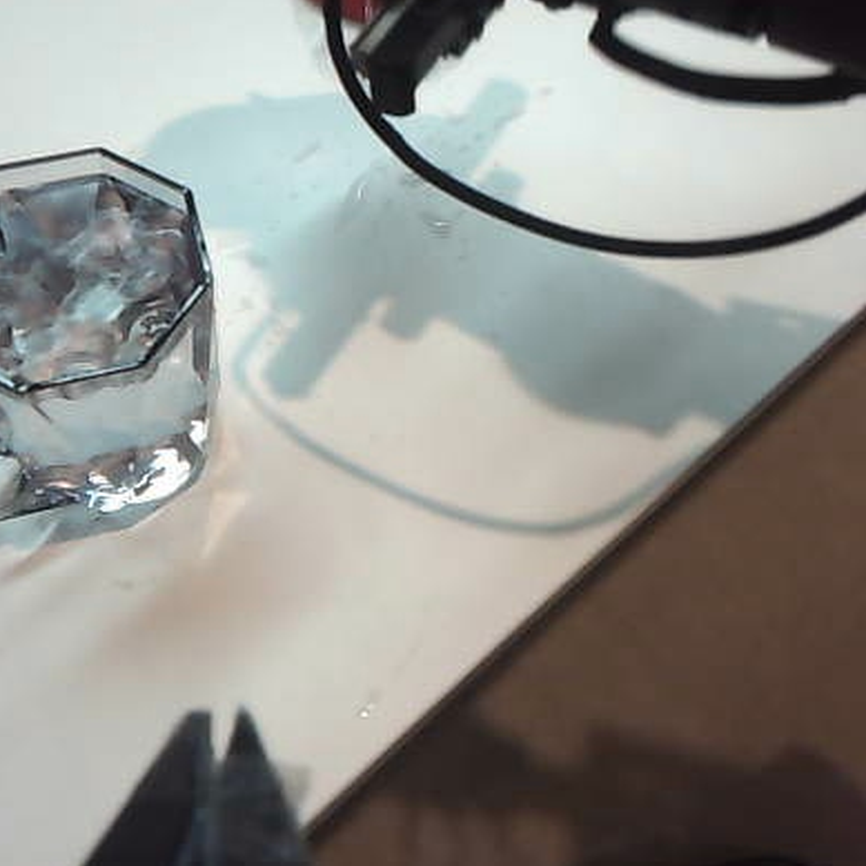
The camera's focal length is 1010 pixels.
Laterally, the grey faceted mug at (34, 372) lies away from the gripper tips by 0.07 meters left.
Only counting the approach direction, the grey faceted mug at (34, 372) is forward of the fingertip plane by 0.17 meters.
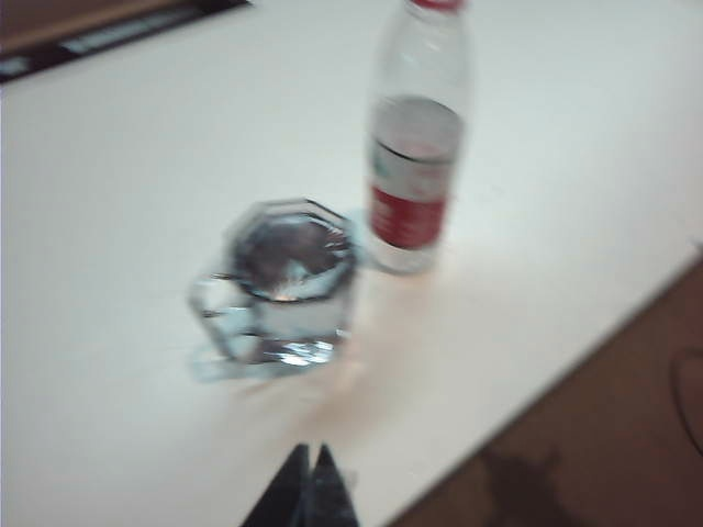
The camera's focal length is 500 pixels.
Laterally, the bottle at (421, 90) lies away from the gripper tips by 0.04 meters right.
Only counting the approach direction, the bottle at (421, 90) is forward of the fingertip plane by 0.24 meters.
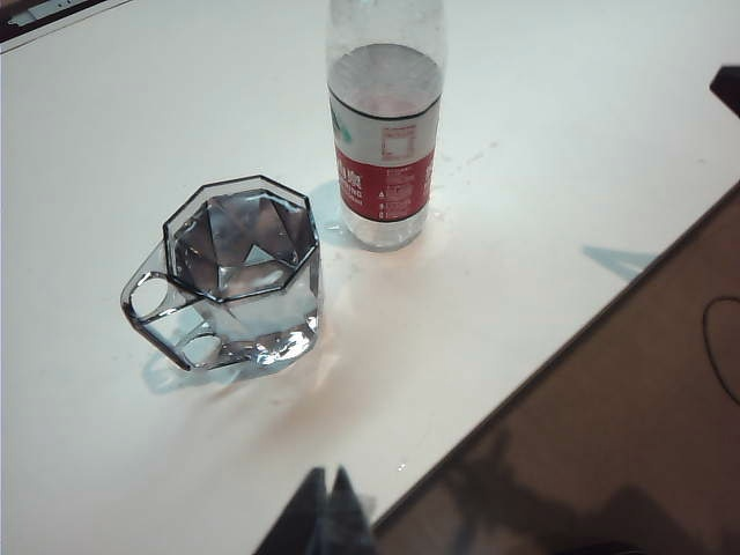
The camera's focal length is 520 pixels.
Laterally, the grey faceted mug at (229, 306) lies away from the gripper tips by 0.07 meters left.
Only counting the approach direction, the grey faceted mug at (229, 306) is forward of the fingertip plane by 0.16 meters.
